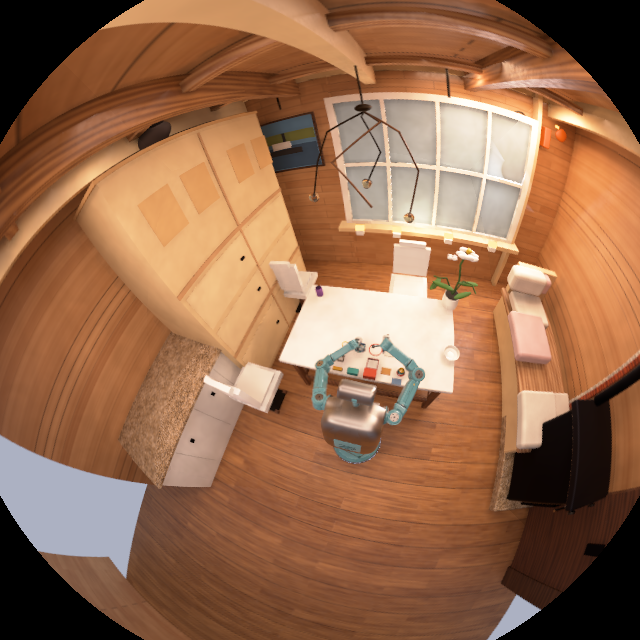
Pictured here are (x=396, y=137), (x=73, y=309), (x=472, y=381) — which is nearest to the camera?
(x=73, y=309)

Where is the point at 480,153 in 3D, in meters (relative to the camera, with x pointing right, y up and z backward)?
(1.814, 1.881, -1.494)

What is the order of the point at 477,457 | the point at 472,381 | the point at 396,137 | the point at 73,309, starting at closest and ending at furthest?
the point at 73,309 → the point at 477,457 → the point at 396,137 → the point at 472,381

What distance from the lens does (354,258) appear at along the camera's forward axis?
3.638 metres

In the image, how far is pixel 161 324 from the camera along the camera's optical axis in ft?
7.166

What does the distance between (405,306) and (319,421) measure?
152.0 cm

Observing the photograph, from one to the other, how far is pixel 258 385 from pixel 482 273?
3659 millimetres

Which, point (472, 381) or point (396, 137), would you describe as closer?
point (396, 137)

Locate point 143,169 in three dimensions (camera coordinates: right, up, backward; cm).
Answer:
(-110.9, 94.6, -82.7)

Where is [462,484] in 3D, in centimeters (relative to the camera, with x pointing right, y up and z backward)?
(145.9, -168.4, -146.4)

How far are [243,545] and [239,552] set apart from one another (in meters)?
0.133

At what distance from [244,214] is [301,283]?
1.057 meters

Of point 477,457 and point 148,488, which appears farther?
point 148,488

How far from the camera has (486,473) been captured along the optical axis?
143.8 centimetres

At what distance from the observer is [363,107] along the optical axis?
0.900 m

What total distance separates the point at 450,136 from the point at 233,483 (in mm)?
4624

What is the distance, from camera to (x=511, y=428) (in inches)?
57.28

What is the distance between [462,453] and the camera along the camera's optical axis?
1.668 metres

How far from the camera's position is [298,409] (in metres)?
2.379

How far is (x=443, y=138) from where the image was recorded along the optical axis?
1.565 meters

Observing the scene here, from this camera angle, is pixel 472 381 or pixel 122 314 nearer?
pixel 122 314

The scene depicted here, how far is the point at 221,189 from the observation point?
4.934 feet

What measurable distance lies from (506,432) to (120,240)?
3782 mm
